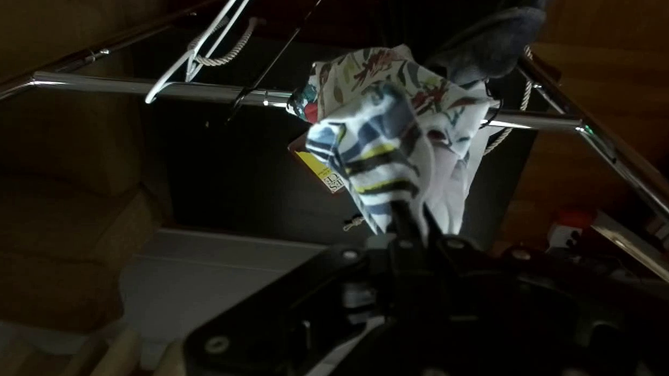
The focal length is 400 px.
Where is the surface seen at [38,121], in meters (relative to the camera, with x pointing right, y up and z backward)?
(-0.768, 0.172, -1.024)

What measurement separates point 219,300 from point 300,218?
22.47 inches

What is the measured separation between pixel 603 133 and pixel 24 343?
4.611 feet

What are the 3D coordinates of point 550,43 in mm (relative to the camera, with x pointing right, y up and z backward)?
(643, 430, -1183)

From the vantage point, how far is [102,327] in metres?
1.096

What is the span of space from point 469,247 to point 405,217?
3.0cm

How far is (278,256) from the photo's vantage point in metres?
1.666

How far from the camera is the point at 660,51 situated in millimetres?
1174

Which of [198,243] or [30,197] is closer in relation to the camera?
[30,197]

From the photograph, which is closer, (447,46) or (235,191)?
(447,46)

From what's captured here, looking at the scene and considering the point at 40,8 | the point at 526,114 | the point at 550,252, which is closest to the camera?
the point at 526,114

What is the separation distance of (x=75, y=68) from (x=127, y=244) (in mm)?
691

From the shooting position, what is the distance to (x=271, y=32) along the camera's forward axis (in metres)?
0.886

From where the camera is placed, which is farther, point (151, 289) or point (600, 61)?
point (151, 289)

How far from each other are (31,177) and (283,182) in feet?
2.461

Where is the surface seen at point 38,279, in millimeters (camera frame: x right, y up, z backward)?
(-745, -231, -995)

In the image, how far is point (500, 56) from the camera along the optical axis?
511 mm

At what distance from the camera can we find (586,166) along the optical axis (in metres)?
1.481

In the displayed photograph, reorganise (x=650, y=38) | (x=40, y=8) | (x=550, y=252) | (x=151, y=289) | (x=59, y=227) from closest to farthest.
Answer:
(x=40, y=8) → (x=59, y=227) → (x=650, y=38) → (x=151, y=289) → (x=550, y=252)

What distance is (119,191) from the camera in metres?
1.141

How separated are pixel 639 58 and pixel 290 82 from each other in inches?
41.81

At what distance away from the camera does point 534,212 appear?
1.634 meters

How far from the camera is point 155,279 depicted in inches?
61.52
